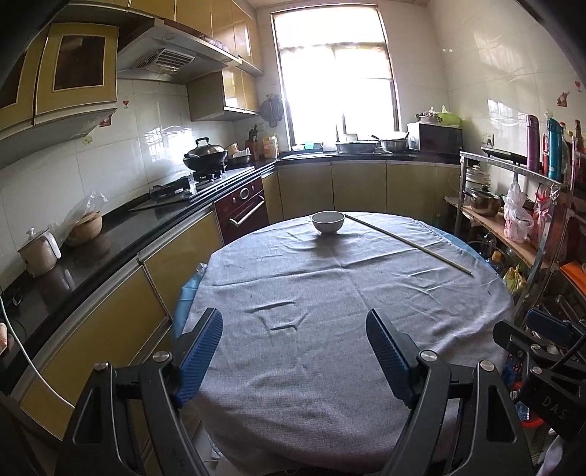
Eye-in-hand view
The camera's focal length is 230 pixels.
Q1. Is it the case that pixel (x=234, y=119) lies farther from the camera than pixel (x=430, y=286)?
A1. Yes.

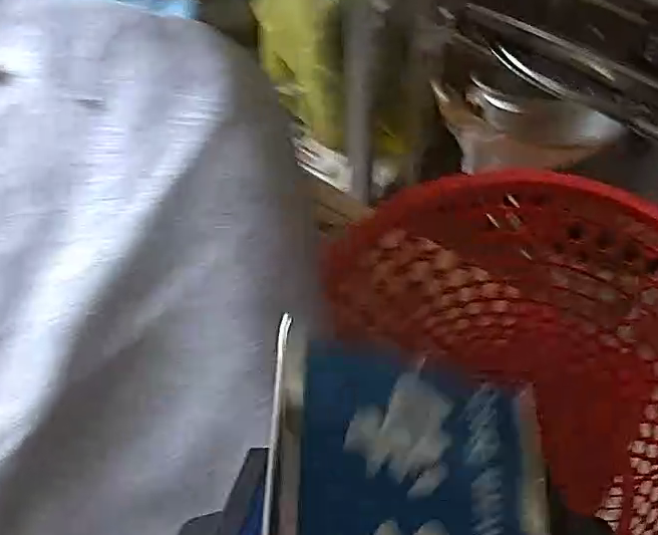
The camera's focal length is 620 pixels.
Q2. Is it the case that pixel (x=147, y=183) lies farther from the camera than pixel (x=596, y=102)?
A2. No.

